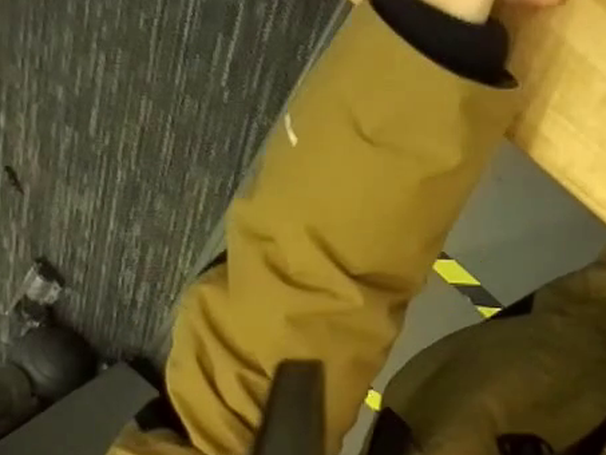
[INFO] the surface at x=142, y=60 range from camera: 225 centimetres
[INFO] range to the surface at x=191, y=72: 217 centimetres
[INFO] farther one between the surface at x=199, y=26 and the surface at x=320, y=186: The surface at x=199, y=26
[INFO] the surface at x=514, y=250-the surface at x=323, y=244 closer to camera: The surface at x=323, y=244
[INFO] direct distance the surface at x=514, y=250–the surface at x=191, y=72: 82 centimetres
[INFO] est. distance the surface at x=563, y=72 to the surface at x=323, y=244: 17 centimetres
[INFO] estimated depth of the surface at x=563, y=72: 55 centimetres
